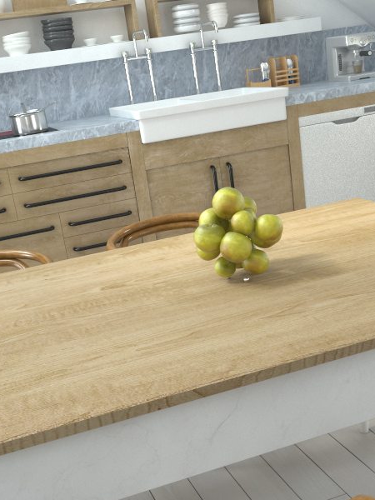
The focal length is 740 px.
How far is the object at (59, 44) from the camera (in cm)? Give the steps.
Endpoints: (44, 43), (74, 40)
Real size ≈ 20.0 cm
Size in pixels = √((74 - 44)² + (43 - 40)²) = 30 px
Distance from the camera = focal length × real size / size in pixels = 740 × 20.0 / 30 = 493.3 cm
